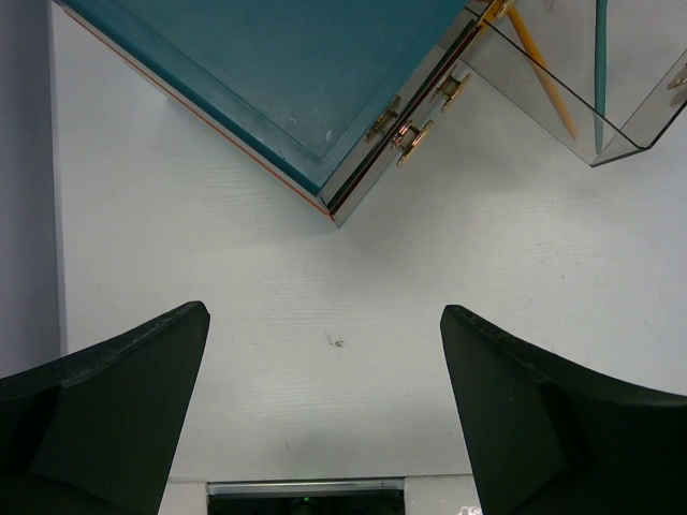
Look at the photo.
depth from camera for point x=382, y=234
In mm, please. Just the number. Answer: 421
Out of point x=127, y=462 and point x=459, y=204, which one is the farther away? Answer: point x=459, y=204
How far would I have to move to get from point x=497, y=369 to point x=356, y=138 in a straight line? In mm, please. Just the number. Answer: 125
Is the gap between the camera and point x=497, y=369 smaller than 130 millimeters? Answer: yes
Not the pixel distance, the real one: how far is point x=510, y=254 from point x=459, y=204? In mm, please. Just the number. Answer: 71
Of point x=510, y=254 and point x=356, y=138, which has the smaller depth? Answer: point x=356, y=138
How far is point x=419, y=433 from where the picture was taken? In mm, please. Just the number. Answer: 417
